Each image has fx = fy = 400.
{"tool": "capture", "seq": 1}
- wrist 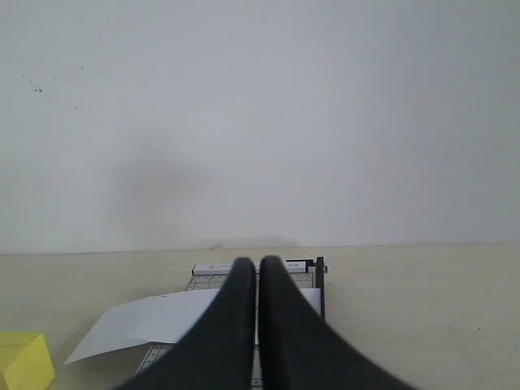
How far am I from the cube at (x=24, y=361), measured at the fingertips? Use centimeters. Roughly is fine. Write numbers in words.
forty-one centimetres
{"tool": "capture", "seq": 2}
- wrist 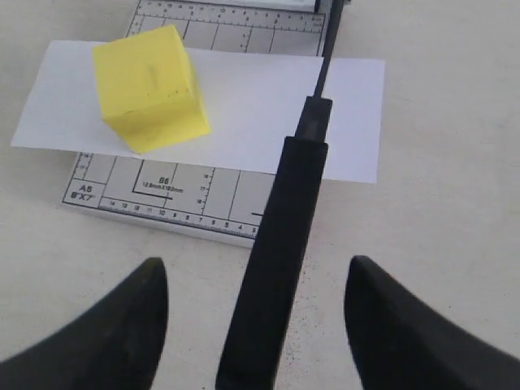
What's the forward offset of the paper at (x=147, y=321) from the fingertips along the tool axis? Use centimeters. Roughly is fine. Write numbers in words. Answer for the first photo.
twenty-nine centimetres
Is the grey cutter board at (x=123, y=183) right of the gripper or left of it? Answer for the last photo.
left
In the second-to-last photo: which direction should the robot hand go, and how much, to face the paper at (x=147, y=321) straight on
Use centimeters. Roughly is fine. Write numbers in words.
left thirteen centimetres; down twenty-five centimetres
